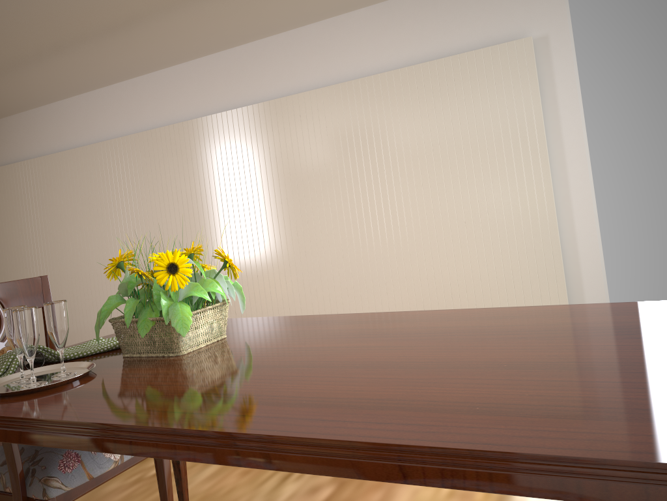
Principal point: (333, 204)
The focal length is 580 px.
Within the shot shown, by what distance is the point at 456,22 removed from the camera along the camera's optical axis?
12.5ft

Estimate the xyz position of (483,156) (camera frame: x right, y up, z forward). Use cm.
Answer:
(96, 31, 368)

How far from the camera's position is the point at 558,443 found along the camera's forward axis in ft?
1.83

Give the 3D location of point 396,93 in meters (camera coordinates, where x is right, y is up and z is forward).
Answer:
(0.43, 0.75, 3.93)

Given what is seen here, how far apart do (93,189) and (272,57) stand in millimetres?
2175

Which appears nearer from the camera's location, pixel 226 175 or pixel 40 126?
pixel 226 175

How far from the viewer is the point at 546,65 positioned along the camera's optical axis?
3.56 m

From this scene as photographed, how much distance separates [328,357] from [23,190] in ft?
18.6

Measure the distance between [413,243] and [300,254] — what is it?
0.90 meters

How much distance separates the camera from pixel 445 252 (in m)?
3.82

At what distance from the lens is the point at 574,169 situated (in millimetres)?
3507

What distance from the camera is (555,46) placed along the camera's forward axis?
3527 mm

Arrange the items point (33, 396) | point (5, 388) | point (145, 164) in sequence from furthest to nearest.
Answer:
1. point (145, 164)
2. point (5, 388)
3. point (33, 396)

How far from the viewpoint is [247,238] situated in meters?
4.54

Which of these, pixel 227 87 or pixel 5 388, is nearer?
pixel 5 388

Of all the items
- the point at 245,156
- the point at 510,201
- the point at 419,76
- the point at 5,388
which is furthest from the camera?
the point at 245,156

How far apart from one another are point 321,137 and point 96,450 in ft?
11.5

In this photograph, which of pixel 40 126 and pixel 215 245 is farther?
pixel 40 126

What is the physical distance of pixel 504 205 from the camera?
363 centimetres

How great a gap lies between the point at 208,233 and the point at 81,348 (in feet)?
11.0

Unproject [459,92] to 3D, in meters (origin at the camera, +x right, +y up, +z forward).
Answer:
(0.82, 0.73, 3.73)

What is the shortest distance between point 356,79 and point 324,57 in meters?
0.36

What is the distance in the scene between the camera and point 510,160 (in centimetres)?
361
